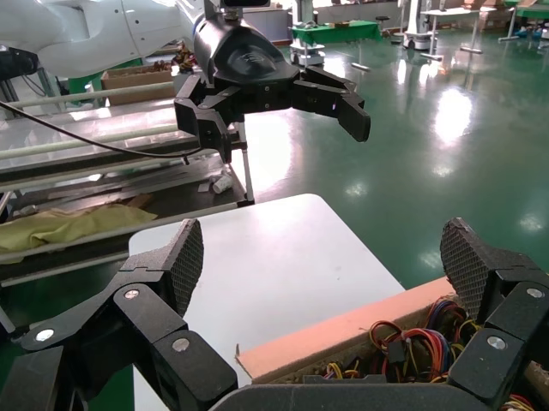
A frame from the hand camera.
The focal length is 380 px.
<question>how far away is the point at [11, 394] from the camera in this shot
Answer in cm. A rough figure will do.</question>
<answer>About 7 cm</answer>
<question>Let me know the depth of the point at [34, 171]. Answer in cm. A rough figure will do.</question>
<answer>About 117 cm</answer>
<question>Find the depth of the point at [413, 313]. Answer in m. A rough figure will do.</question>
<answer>About 0.42 m</answer>
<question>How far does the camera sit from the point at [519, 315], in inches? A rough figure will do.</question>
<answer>About 3 in</answer>
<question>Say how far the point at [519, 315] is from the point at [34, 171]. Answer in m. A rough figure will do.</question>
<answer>About 1.34 m</answer>
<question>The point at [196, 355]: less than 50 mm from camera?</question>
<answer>No</answer>
